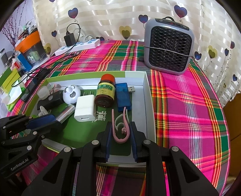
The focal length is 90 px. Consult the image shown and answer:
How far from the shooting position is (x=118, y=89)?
157mm

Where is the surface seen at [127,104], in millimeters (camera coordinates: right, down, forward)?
(12, 4, 139)

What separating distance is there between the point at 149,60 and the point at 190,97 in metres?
0.125

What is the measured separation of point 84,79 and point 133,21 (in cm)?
35.6

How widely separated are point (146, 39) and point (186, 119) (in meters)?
0.179

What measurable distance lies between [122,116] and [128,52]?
0.245m

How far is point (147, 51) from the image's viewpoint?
7.08 inches

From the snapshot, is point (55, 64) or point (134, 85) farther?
point (55, 64)

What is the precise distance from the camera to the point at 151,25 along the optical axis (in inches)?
5.24

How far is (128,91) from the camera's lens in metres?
0.153

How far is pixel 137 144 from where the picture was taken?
76mm

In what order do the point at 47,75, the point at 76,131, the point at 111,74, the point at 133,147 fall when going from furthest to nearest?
1. the point at 47,75
2. the point at 111,74
3. the point at 76,131
4. the point at 133,147

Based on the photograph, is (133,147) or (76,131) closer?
(133,147)

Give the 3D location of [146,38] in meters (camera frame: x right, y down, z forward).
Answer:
(0.058, -0.137, 0.162)

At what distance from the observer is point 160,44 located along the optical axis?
154 mm

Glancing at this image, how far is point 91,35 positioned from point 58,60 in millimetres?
215

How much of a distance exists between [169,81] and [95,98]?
0.162 metres

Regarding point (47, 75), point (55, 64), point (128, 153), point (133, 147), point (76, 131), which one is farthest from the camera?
point (55, 64)

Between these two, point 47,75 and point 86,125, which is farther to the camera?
point 47,75

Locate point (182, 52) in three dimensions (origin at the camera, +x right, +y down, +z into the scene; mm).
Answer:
(135, -105, 144)

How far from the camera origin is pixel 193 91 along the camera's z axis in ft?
0.550

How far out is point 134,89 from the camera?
0.167 metres

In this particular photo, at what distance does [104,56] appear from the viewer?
0.277 m
